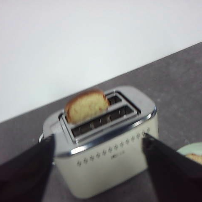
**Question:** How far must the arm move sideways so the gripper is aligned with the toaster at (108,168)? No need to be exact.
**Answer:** Right by 21mm

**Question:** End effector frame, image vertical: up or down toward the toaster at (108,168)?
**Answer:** Down

